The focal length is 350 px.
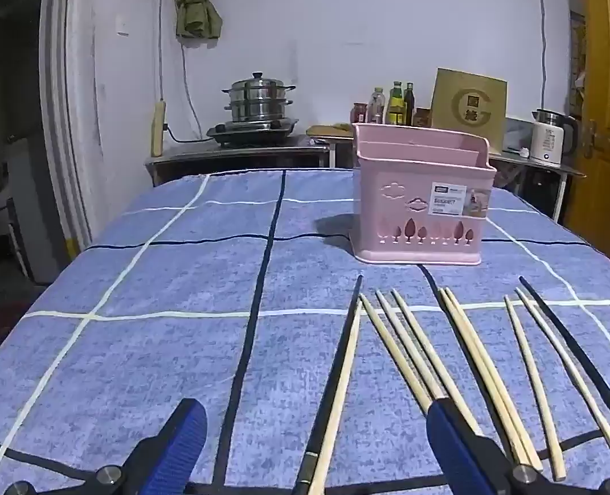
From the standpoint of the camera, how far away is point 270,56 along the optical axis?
5.173 ft

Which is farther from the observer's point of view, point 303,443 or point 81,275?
point 81,275

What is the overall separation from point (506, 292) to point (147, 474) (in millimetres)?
336

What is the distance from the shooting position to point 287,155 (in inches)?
53.51

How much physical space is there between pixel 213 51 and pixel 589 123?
1.82 meters

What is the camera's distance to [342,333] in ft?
0.84

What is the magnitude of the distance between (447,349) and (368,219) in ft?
0.53

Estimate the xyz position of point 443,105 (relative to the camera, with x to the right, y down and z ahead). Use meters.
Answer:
(0.514, -0.566, 1.195)

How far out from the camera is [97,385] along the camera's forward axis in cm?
20.4

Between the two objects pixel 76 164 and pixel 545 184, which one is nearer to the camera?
pixel 76 164

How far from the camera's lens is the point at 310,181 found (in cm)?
65.8

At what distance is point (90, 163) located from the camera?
1.04 metres

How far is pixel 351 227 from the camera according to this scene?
447 millimetres

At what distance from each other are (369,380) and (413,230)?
19.1 cm

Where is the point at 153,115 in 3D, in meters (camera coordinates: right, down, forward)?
(-0.632, -0.582, 1.313)

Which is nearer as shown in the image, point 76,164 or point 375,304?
point 375,304

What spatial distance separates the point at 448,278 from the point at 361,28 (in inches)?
63.57

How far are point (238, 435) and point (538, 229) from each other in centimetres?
53.4

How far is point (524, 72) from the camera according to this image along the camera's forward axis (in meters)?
1.41

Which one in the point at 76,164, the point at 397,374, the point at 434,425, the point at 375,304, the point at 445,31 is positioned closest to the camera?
the point at 434,425

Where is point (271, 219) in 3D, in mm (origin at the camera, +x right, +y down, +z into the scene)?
(-45, -38, 481)

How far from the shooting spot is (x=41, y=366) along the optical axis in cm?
21.8

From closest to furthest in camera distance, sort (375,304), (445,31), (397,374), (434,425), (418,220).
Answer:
(434,425) < (397,374) < (375,304) < (418,220) < (445,31)
